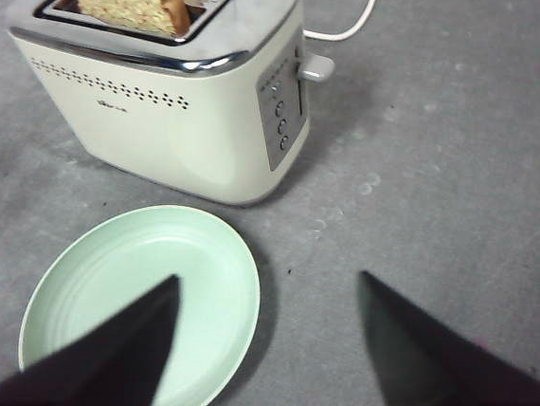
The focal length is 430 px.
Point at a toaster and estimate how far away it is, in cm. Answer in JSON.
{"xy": [200, 113], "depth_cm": 32.2}
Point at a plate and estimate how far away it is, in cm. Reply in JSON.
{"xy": [143, 246], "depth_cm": 41.1}
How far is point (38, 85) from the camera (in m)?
0.610
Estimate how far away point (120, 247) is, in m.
0.407
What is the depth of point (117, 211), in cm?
44.9
